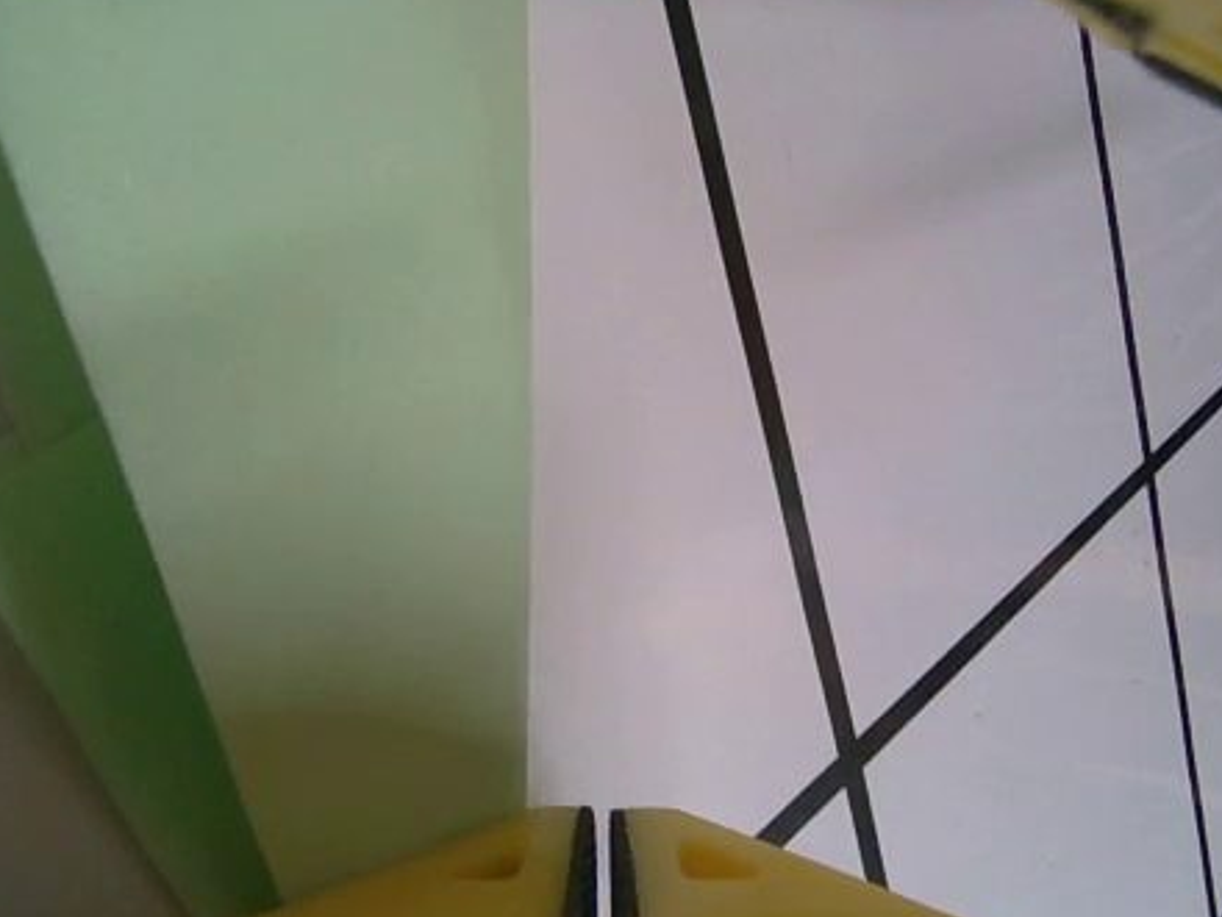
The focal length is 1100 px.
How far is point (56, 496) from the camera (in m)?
0.070
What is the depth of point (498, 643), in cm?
9.0
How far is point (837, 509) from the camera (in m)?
0.130
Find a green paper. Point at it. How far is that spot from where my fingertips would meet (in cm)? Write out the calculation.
Where the fingertips would meet: at (602, 856), depth: about 9.4 cm
Green paper: at (51, 540), depth: about 7.0 cm
Ahead = object depth - fingertip depth = 7.0 - 9.4 = -2.4 cm
Right of the fingertips: about -3.6 cm
Down from the fingertips: about -2.9 cm
Straight-line distance = sqrt(ahead^2 + right^2 + down^2) = sqrt((-2.4)^2 + (-3.6)^2 + (-2.9)^2) = 5.2 cm
